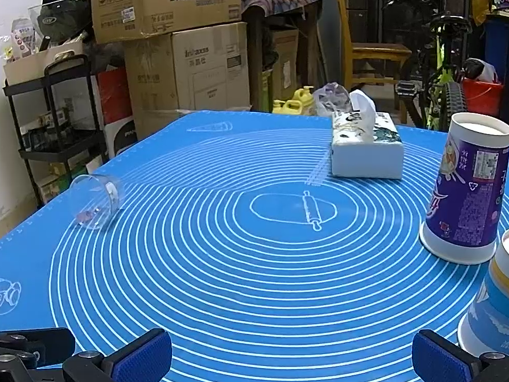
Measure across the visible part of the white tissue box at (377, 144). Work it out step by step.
Physical size ≈ 8.9 cm
Endpoints: (332, 143), (403, 146)
Apparent size = √((403 - 332)² + (146 - 143)²) = 71 px
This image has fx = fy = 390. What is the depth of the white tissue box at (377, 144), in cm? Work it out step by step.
Depth = focal length × physical size / apparent size = 390 × 8.9 / 71 = 48.9 cm
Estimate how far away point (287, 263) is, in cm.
34.8
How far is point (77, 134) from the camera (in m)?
1.172
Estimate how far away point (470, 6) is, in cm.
198.9
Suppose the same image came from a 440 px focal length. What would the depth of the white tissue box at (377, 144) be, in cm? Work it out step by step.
Depth = focal length × physical size / apparent size = 440 × 8.9 / 71 = 55.2 cm
